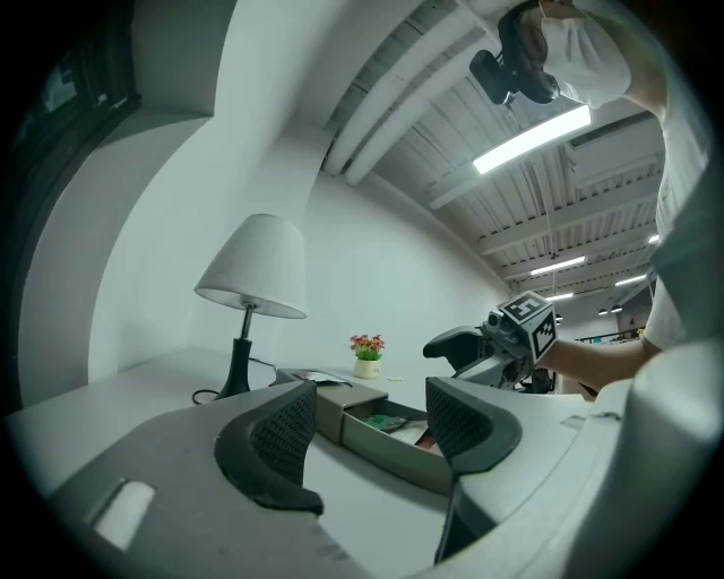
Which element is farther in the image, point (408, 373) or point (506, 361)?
point (408, 373)

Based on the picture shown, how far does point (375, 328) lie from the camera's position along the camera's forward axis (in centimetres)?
139.8

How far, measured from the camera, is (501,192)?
1.817 meters

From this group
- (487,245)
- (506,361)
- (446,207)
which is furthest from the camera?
(487,245)

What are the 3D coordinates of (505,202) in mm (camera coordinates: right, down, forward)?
(2076, -1305, 1950)

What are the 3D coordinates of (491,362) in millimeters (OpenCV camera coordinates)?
(161, 92, 179)

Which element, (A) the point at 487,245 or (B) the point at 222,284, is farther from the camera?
(A) the point at 487,245

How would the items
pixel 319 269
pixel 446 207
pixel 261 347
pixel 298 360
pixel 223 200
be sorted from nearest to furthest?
pixel 223 200
pixel 261 347
pixel 298 360
pixel 319 269
pixel 446 207

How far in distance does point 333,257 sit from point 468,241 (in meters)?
2.489

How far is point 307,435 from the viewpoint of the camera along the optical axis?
8.7 cm

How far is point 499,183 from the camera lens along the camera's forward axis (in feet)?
5.589

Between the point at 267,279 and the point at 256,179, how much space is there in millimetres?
1084

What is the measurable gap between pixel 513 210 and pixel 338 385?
10.695ft

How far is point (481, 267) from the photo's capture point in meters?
2.819

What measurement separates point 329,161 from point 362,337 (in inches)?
60.86

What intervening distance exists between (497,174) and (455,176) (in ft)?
1.941

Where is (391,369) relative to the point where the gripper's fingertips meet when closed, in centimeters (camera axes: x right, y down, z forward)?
(22.8, 64.3, 130.9)

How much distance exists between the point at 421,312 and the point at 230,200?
5.869 ft

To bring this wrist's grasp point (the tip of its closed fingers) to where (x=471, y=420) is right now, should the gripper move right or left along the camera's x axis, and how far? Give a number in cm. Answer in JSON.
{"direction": "right", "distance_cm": 4.2}

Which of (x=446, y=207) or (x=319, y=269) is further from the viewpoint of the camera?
(x=446, y=207)

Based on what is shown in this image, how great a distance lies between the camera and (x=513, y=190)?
1.715 metres

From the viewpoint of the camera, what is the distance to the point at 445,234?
2.288m

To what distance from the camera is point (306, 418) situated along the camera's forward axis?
8.9 centimetres

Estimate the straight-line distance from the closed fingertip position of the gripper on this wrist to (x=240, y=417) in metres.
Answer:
0.084

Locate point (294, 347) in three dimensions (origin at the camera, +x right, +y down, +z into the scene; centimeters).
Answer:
(-45.6, 37.1, 102.7)

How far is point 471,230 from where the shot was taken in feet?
8.734

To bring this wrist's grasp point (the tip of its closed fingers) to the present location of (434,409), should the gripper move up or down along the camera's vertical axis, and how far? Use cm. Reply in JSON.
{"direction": "down", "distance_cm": 2.4}
